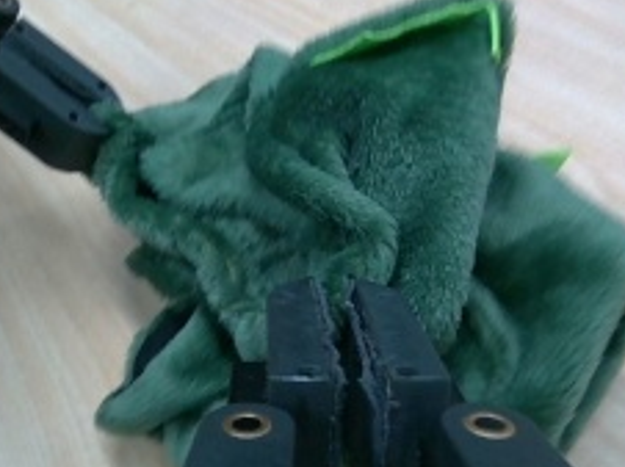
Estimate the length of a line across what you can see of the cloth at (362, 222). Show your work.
Actual size ~ 12.1 cm
Edge pixels: (132, 231), (608, 214)
Apparent size = sqrt((608 - 132)**2 + (231 - 214)**2) = 476 px
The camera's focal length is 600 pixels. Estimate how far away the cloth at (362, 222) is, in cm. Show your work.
Distance from the camera = focal length * actual size / apparent size = 600 * 12.1 / 476 = 15.3 cm
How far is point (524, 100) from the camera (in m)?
0.250
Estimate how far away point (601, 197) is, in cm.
21.1
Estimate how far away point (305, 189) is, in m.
0.136
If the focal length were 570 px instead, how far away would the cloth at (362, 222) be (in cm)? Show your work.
Distance from the camera = focal length * actual size / apparent size = 570 * 12.1 / 476 = 14.5 cm
